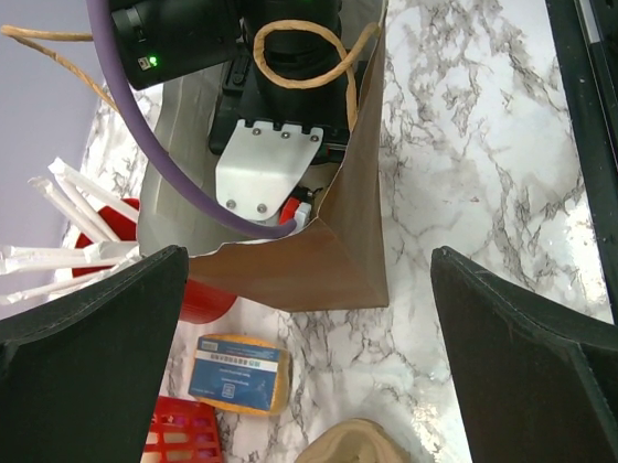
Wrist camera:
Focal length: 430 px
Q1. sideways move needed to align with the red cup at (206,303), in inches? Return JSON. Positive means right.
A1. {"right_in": -5.0}

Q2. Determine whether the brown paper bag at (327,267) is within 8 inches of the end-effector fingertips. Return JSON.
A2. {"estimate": true}

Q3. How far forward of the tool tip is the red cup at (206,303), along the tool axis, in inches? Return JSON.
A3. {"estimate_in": 5.6}

